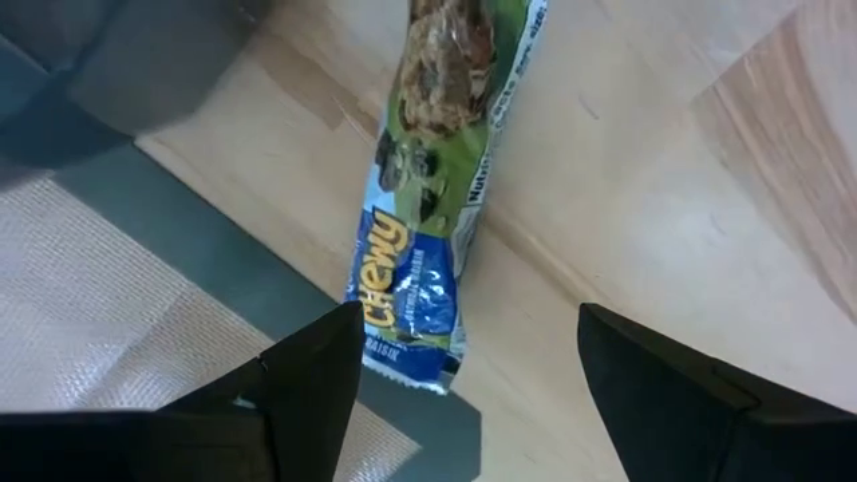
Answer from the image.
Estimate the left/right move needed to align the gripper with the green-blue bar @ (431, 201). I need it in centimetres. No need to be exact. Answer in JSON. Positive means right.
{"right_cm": -1}
